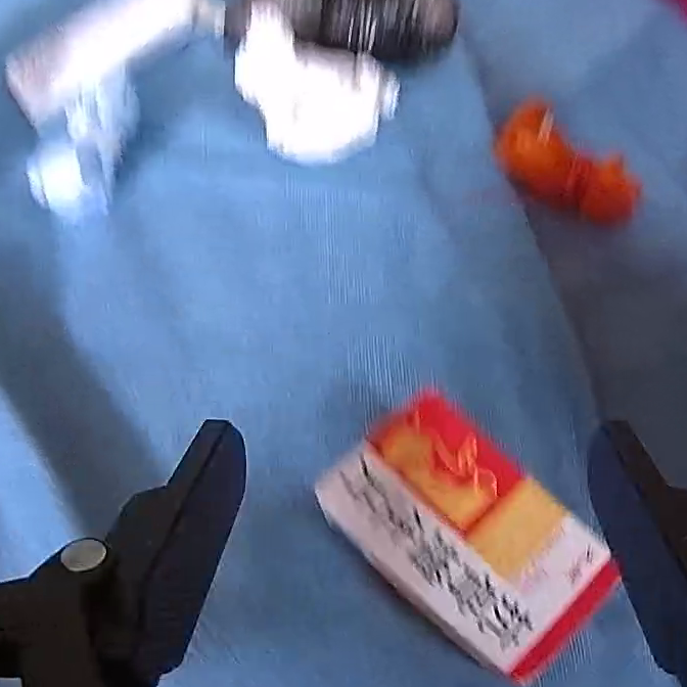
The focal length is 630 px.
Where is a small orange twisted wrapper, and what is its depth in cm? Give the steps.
Position in the image: (564, 164)
Edge pixels: (502, 124), (630, 218)
Size in pixels = sqrt((630 - 502)^2 + (218 - 124)^2) = 159 px
Actual size ≈ 7.4 cm
Distance from the camera = focal length * actual size / size in pixels = 630 * 7.4 / 159 = 29.3 cm
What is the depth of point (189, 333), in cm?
21.8
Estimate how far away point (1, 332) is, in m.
0.20
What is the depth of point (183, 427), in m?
0.20
